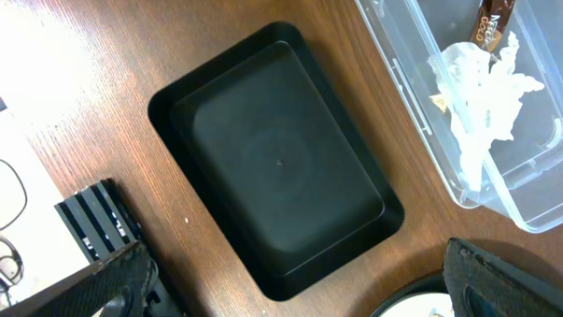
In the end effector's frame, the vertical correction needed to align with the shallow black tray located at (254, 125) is 6 cm down.
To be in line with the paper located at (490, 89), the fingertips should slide 21 cm right.
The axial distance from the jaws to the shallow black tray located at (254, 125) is 27 cm.
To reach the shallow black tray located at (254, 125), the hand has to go left.
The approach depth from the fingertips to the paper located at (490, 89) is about 26 cm.
